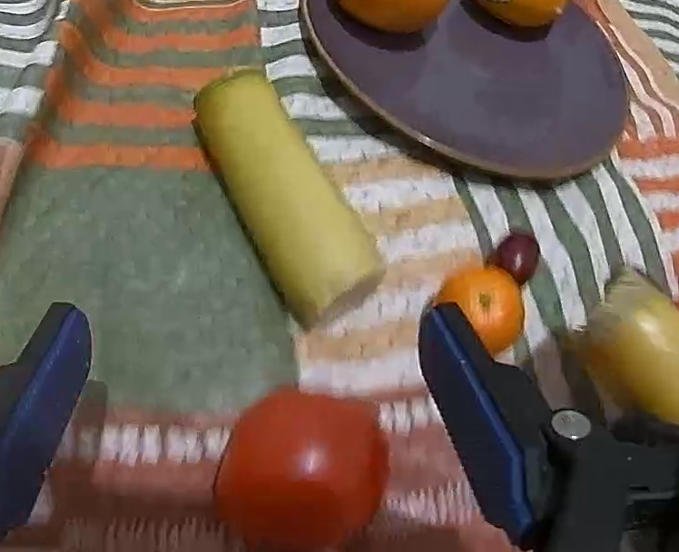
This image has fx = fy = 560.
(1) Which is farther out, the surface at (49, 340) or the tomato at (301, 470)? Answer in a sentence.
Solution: Given the surface at (49, 340) and the tomato at (301, 470), the farther one from the lens is the tomato at (301, 470).
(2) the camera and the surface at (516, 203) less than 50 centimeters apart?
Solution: Yes
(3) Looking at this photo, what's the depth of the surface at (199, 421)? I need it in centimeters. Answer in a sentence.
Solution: The surface at (199, 421) sits 17.0 centimeters from the camera.
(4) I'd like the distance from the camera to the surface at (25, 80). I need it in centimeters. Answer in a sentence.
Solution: The surface at (25, 80) sits 18.1 centimeters from the camera.
